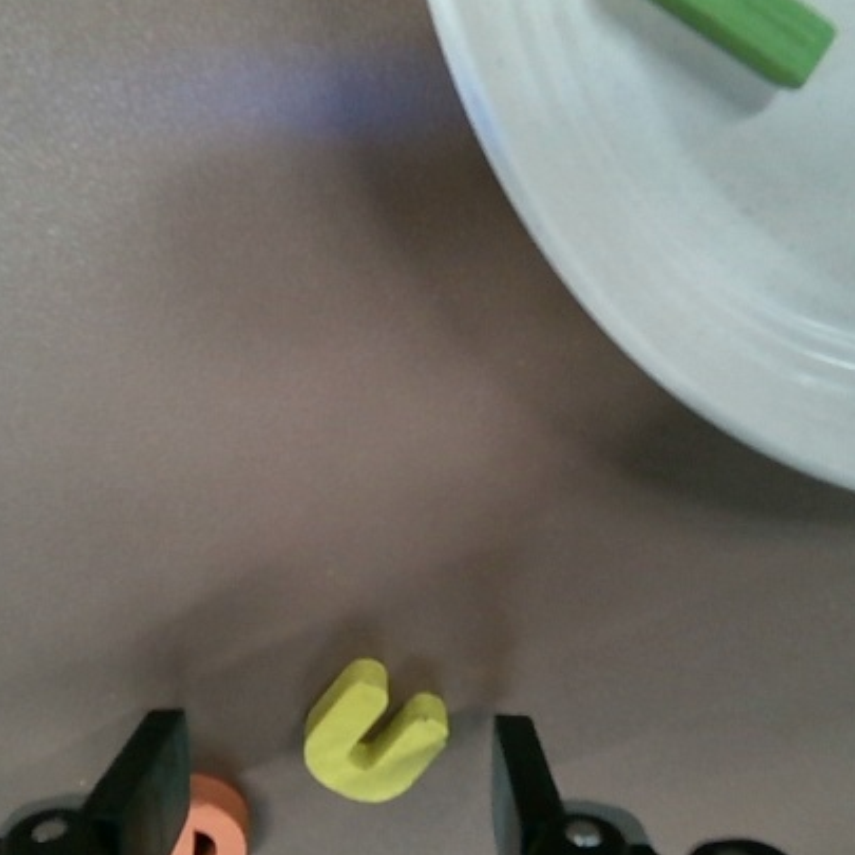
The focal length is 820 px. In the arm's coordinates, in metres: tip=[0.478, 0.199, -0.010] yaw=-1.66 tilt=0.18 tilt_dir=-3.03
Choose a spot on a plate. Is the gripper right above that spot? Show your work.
Plate: at (830, 258)
Going straight down, the gripper lands at: (344, 754)
Gap right in the picture ~ 0.080 m
Gap up in the picture ~ 0.096 m
Picture right, in the arm's axes = (cos(yaw), sin(yaw)) = (cos(-1.66), sin(-1.66)) = (-0.089, -0.996)
Picture up, in the arm's axes = (-sin(yaw), cos(yaw)) = (0.996, -0.089)
Move = gap right * picture right + gap up * picture up = 0.080 * (-0.089, -0.996) + 0.096 * (0.996, -0.089) = (0.088, -0.088) m
Goal = tip + move = (0.478, 0.199) + (0.088, -0.088) = (0.566, 0.111) m
Distance to move = sqrt(0.088**2 + (-0.088)**2) = 0.124 m
Lined up (within 0.02 m)? 0.124 >= 0.02, so no
